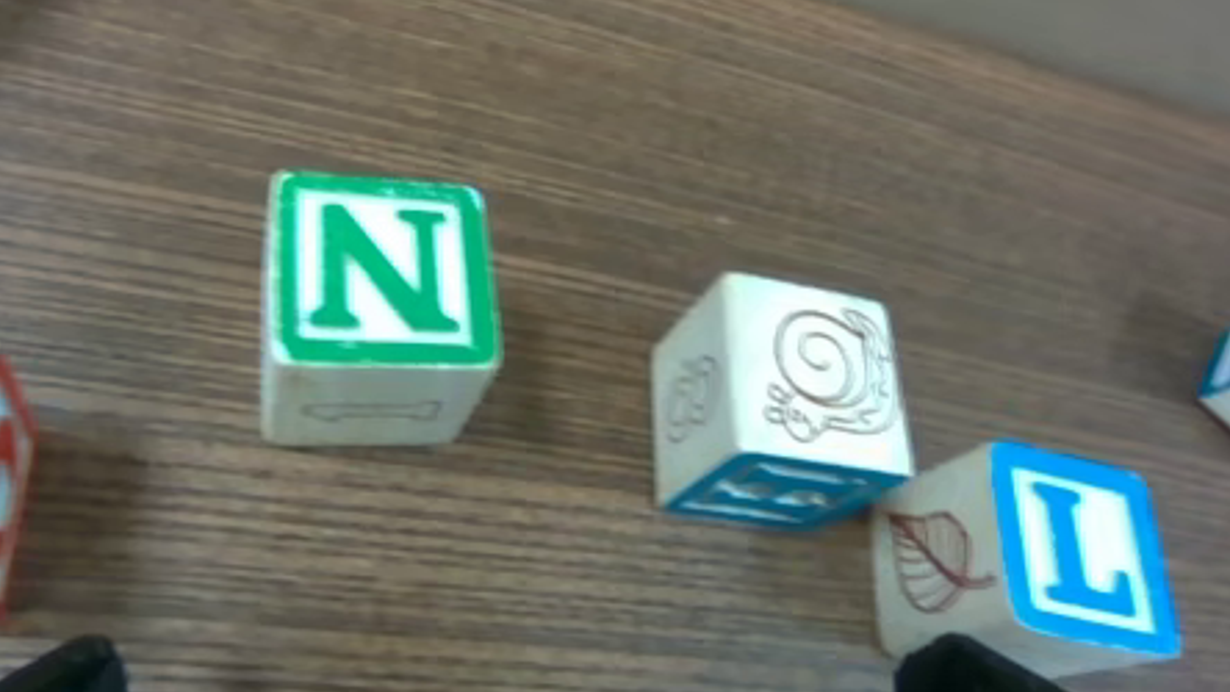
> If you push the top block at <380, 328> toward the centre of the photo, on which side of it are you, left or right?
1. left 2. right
1. left
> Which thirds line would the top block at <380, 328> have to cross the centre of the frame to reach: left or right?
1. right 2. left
1. right
